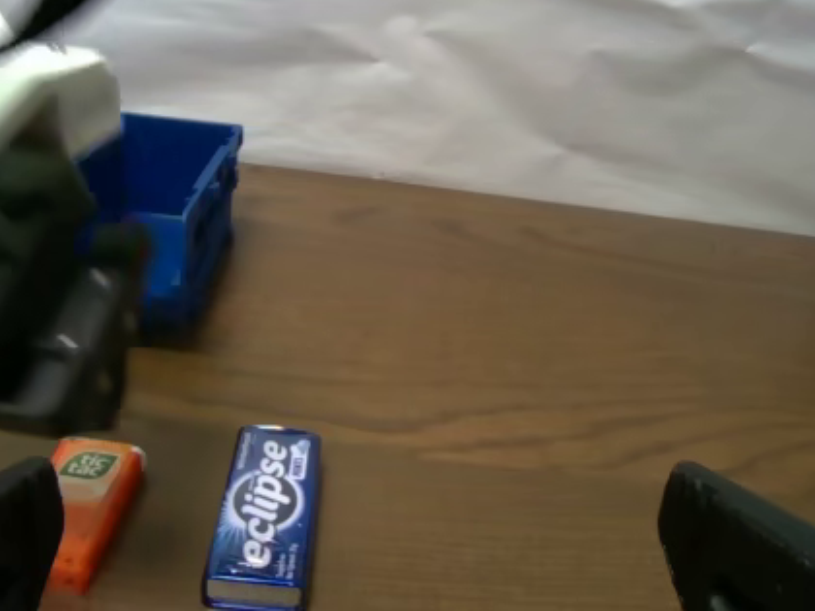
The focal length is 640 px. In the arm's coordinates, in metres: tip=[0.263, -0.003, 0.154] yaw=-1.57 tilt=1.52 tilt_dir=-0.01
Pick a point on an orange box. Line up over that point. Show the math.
Orange box: at (94, 503)
Where the gripper would land: below the image
Offset right in the image ≈ -0.040 m
Offset up in the image ≈ -0.008 m (measured in the arm's xy plane; from this camera angle, the point appears above the landing spot)
Image right, in the arm's axes = (cos(yaw), sin(yaw)) = (cos(-1.57), sin(-1.57)) = (0.001, -1.000)
Image up, in the arm's axes = (-sin(yaw), cos(yaw)) = (1.000, 0.001)
Move = offset right × image right + offset up × image up = -0.040 × (0.001, -1.000) + (-0.008) × (1.000, 0.001) = (-0.008, 0.040) m
New position = tip + move = (0.263, -0.003) + (-0.008, 0.040) = (0.255, 0.037) m
Distance to move = √((-0.008)² + 0.040²) = 0.041 m
Lined up before the move (within 0.02 m)? 0.041 ≥ 0.02, so no
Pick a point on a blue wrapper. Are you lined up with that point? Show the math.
Blue wrapper: at (259, 561)
Where the gripper would land: below the image
Offset right in the image ≈ -0.025 m
Offset up in the image ≈ 0.074 m
Image right, in the arm's axes = (cos(yaw), sin(yaw)) = (cos(-1.57), sin(-1.57)) = (0.001, -1.000)
Image up, in the arm's axes = (-sin(yaw), cos(yaw)) = (1.000, 0.001)
Move = offset right × image right + offset up × image up = -0.025 × (0.001, -1.000) + 0.074 × (1.000, 0.001) = (0.074, 0.025) m
New position = tip + move = (0.263, -0.003) + (0.074, 0.025) = (0.337, 0.022) m
Distance to move = √(0.074² + 0.025²) = 0.078 m
Lined up (within 0.02 m)? 0.078 ≥ 0.02, so no
